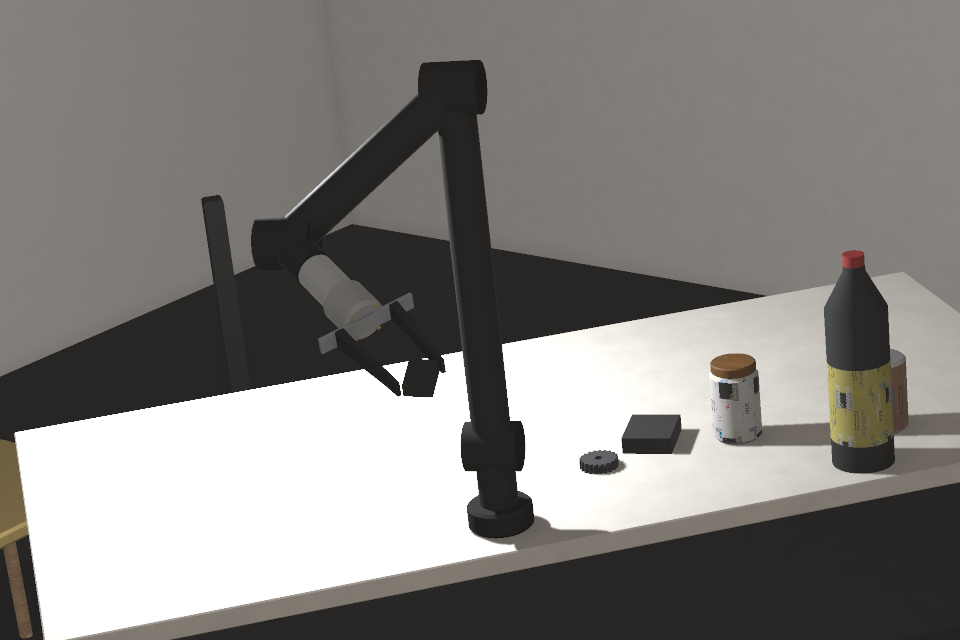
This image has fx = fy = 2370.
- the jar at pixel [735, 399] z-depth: 11.2 feet.
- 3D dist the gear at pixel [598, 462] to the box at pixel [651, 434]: 0.3 feet.
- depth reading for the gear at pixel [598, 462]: 11.2 feet.
